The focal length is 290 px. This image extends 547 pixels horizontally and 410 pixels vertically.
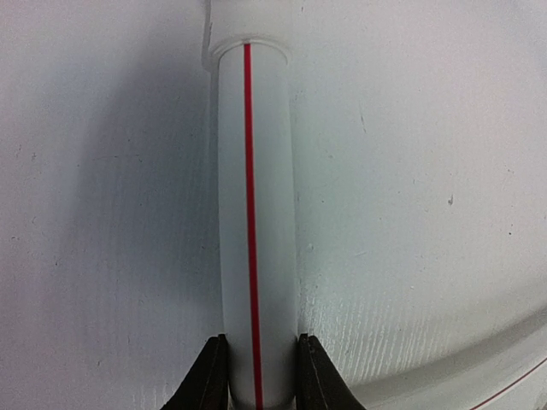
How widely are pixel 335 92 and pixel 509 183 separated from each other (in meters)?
0.128

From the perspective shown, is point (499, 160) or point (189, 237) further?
point (499, 160)

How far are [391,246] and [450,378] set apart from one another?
9.3cm

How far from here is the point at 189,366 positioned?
104mm

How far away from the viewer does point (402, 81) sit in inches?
5.13

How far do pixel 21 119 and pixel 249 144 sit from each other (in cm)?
11.5

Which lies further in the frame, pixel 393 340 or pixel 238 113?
pixel 393 340

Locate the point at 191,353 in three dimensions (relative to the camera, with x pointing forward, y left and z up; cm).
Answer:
(10.5, 3.0, -6.2)

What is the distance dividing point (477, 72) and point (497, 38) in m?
0.063

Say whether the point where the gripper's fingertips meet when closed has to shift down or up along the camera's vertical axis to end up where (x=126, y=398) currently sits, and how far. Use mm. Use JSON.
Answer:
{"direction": "down", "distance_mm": 36}

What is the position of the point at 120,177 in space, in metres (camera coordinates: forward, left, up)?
(0.107, 0.059, 0.009)

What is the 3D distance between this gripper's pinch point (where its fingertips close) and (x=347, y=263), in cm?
4.8

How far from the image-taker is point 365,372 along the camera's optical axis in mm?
114

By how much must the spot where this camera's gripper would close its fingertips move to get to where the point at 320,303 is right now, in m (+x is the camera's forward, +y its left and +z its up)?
(0.020, -0.022, 0.009)

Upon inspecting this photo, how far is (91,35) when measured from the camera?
0.109 m

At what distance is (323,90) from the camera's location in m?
0.123

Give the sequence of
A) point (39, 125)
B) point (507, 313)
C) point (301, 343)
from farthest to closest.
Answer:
point (507, 313), point (39, 125), point (301, 343)

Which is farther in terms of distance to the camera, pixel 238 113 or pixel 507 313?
pixel 507 313

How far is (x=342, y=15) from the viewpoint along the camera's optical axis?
0.424 feet

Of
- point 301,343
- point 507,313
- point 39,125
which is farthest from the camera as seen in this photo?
point 507,313

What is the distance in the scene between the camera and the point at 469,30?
146 mm

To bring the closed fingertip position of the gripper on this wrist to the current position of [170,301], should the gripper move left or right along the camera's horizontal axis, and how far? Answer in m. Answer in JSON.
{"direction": "left", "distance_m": 0.038}

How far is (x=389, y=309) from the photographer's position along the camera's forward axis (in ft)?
0.388

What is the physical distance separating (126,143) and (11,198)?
6.4 cm

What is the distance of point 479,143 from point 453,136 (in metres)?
0.023

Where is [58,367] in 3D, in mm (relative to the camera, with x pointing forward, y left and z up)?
(94, 95, -77)

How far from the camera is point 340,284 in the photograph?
0.116 m
